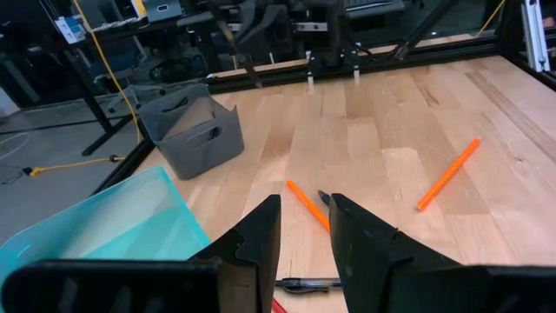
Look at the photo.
Lining my fingers up with the orange pencil at <473, 144> takes a sideways move of 251 mm to the right.
The gripper-frame move from the fingertips to the teal bin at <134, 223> is 219 mm to the left, 164 mm down and 245 mm forward.
Right now, the pen at <294, 285> is 190 mm from the gripper tips.
Counting only the direction the gripper points, the orange pencil at <473, 144> is ahead of the jaw tips by 267 mm.
